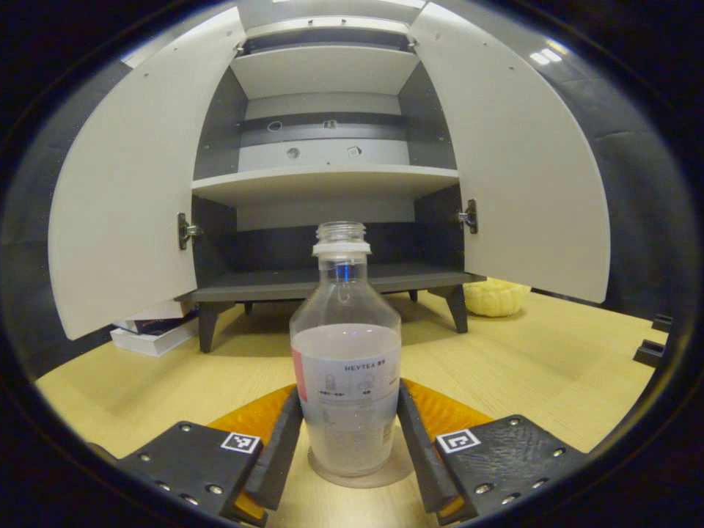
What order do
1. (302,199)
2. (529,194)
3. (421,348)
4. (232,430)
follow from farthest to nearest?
(302,199) > (421,348) > (529,194) > (232,430)

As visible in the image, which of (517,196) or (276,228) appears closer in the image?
(517,196)

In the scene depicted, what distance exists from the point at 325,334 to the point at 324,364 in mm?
15

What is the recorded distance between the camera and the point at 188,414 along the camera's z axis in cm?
17.9

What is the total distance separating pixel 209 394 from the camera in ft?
0.764

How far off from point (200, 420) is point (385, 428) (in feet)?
0.790

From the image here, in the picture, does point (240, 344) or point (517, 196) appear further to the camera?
point (240, 344)

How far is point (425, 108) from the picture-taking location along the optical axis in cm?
43.9

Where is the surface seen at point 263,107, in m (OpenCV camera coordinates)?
(-0.275, -0.573, 0.552)

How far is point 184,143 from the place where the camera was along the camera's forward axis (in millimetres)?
262

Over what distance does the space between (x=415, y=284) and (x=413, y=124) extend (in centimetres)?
52.8

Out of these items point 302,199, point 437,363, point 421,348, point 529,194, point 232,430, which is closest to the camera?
point 232,430

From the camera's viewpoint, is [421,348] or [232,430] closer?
[232,430]

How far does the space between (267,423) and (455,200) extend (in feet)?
1.481

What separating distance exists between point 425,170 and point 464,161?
83 millimetres

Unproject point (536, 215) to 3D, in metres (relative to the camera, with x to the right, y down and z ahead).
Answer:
(0.220, -0.067, 0.210)

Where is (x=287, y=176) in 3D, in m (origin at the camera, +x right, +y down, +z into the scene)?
(-0.097, -0.152, 0.325)

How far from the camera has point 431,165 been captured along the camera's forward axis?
1.605 feet

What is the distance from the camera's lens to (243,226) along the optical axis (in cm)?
54.8

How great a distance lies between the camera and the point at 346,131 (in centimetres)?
60.0

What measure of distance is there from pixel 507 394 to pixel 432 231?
0.410m

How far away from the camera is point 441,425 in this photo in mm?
77

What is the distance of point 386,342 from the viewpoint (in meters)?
0.099
